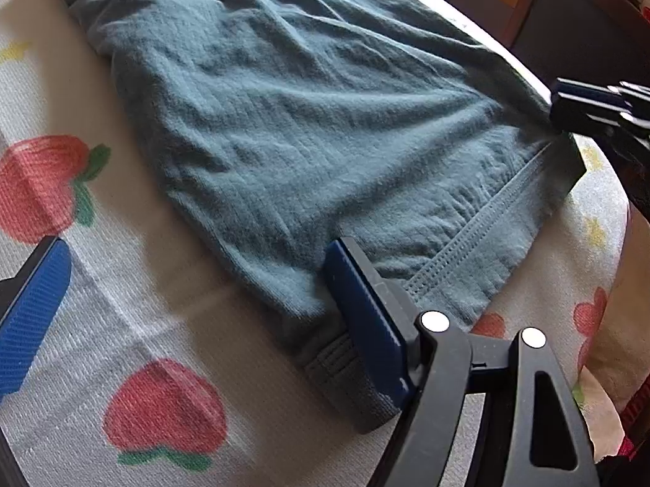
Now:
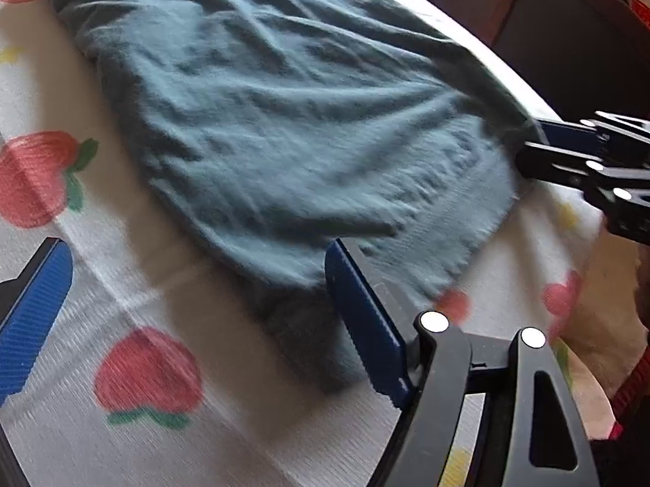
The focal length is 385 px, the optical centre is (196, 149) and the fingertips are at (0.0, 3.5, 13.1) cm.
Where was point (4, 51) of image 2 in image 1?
[10, 47]
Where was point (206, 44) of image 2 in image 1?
[229, 43]
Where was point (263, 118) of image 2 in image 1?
[292, 124]
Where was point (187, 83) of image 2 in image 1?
[210, 84]
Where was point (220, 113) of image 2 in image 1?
[247, 118]
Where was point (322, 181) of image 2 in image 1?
[356, 195]
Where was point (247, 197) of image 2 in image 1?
[277, 215]
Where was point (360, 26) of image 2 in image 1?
[389, 29]
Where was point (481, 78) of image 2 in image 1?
[515, 87]
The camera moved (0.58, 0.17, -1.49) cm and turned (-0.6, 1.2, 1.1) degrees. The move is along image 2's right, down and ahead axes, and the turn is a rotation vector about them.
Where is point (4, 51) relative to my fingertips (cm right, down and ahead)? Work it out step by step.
Match in image 1: (10, 47)
Lens distortion: too large to triangulate
Estimated depth ≈ 19.5 cm
Right of the camera ≈ -11.0 cm
Down from the camera ≈ -5.6 cm
From the fingertips = (right, down, depth) − fingertips = (-11.0, -5.6, 19.5) − (0.0, 3.5, 13.1) = (-11.0, -9.1, 6.4) cm
Between the fingers? no
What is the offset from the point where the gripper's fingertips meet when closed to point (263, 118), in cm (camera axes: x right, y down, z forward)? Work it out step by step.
Match in image 1: (292, 124)
Lens distortion: too large to triangulate
Estimated depth ≈ 15.9 cm
Right of the camera = (x − centre x) × depth / focal length = (263 − 196) × 15.9 / 385 = 2.8 cm
Down from the camera = (y − centre y) × depth / focal length = (118 − 149) × 15.9 / 385 = -1.3 cm
From the fingertips = (right, down, depth) − fingertips = (2.8, -1.3, 15.9) − (0.0, 3.5, 13.1) = (2.8, -4.8, 2.8) cm
Between the fingers? no
